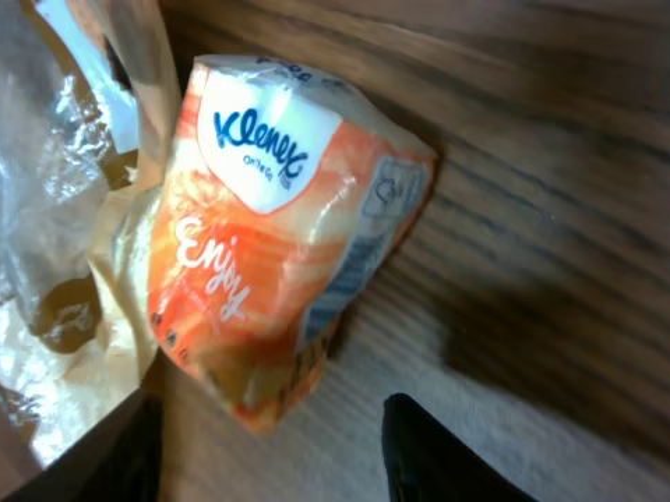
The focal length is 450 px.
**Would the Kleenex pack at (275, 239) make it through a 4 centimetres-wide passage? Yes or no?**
No.

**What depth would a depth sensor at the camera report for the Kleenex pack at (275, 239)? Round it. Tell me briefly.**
The camera is 9 centimetres from the Kleenex pack at (275, 239).

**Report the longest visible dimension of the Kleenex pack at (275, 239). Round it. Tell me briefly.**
Estimated 8 centimetres.

